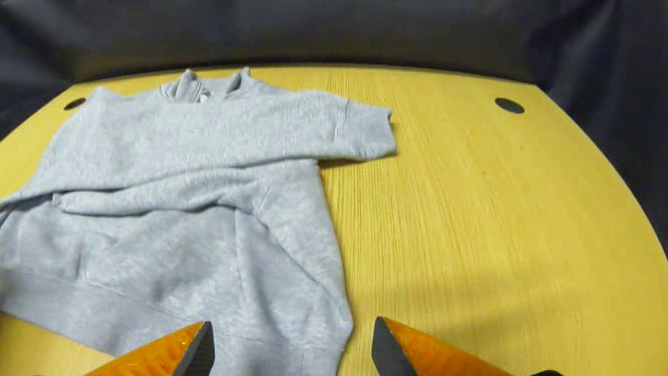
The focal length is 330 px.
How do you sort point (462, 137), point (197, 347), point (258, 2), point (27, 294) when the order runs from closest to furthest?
point (197, 347) < point (27, 294) < point (462, 137) < point (258, 2)

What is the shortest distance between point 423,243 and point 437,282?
43 millimetres

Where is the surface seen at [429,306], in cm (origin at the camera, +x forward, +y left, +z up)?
(21.6, -7.3, -9.8)

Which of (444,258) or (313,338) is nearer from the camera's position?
(313,338)

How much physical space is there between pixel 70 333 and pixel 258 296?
16.5 centimetres

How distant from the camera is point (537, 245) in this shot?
25.5 cm

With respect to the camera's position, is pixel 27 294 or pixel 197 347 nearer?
pixel 197 347

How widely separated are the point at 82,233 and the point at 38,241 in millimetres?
56

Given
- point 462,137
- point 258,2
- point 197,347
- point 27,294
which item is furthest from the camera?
point 258,2

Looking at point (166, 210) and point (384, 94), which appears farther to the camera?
point (384, 94)

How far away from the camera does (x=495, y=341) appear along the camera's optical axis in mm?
189

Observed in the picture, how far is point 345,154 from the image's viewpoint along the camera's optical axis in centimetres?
33.7

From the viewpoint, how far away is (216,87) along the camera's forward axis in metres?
0.491

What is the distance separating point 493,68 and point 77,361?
0.810m

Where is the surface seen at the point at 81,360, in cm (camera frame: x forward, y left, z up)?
(15.2, 18.6, -15.2)

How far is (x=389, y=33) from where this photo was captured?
534 mm

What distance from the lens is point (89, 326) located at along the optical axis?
0.565ft

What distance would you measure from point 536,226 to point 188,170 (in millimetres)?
353

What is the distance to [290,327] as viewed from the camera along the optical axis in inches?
7.95

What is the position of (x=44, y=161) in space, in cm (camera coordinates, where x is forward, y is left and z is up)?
(28.2, 36.3, 4.1)

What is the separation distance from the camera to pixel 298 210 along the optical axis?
0.273m

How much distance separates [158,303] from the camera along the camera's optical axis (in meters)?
0.205

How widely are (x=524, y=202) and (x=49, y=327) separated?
0.471 m
